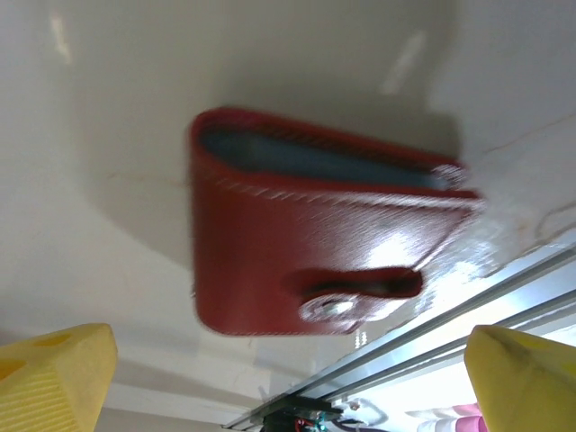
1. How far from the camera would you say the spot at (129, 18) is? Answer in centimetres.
About 7.2 centimetres.
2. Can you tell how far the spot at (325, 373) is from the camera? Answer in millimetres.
About 291 millimetres.
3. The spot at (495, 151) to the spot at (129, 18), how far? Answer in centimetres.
About 9.1 centimetres.
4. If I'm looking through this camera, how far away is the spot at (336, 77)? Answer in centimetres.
About 7.8 centimetres.
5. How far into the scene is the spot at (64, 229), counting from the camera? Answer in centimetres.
About 14.3 centimetres.
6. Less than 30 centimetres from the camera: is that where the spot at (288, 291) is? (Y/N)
Y.
